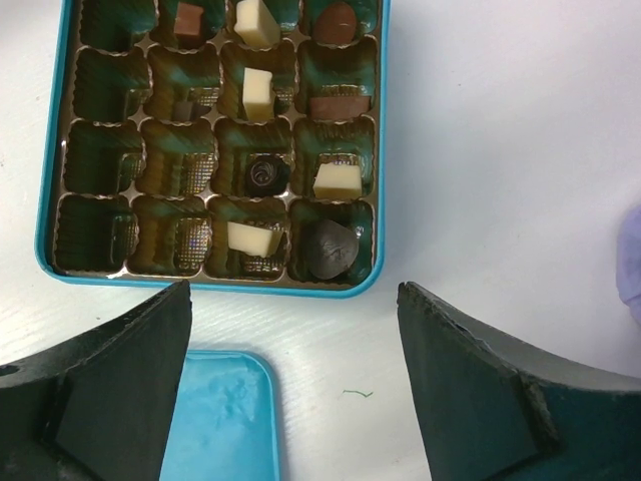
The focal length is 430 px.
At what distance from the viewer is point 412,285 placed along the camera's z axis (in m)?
0.138

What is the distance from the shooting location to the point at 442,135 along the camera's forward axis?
0.263m

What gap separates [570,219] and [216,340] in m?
0.218

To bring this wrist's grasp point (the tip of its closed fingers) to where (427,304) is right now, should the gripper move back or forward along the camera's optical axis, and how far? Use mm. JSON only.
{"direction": "back", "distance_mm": 29}

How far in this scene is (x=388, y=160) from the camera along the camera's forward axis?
0.265m

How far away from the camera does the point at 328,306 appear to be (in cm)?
25.9

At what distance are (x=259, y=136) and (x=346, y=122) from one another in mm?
50

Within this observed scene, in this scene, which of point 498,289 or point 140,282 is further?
point 498,289

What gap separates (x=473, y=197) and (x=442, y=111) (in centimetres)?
5.6

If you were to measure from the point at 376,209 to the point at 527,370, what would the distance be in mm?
138

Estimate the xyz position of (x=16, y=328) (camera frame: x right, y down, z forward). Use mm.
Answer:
(-204, 59, 278)

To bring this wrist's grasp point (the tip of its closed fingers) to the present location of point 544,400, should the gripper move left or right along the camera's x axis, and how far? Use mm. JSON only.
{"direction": "right", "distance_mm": 42}

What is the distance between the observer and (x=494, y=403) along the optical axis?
7.9 cm

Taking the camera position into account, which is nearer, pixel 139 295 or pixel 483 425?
pixel 483 425

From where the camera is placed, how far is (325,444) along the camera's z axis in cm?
25.0

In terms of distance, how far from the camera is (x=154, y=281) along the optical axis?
0.697ft

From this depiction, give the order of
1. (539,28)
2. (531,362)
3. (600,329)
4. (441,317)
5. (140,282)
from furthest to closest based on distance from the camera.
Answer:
(539,28)
(600,329)
(140,282)
(441,317)
(531,362)

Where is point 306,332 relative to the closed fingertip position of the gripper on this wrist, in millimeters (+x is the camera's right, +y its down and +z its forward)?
(1, 37, 109)

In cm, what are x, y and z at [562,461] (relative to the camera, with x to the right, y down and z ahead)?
(3.4, 3.1, 6.3)

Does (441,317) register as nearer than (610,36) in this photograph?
Yes

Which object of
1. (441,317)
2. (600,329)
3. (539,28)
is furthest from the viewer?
(539,28)

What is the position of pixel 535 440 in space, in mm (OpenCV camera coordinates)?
(32, 30, 66)

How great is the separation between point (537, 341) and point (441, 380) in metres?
0.167

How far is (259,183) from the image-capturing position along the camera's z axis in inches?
9.88

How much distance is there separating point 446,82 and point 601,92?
8.7cm

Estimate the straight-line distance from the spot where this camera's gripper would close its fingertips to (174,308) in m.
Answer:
0.041

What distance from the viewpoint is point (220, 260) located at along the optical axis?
0.785 ft
